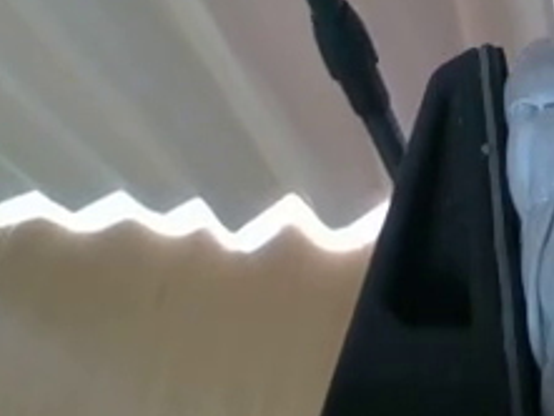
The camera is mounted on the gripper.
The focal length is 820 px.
> Depth of the surface at (224, 26) from the viewer?
3.2 feet
> depth of the surface at (487, 33)
3.0 feet
> Out of the surface at (96, 329) and the surface at (174, 131), which one is the farther away?
The surface at (96, 329)
> Please verify whether the lens is less than 3.4 feet from the surface at (68, 414). Yes or no?
No
> Less than 8 feet between the lens and the surface at (91, 196)? Yes or no?
Yes
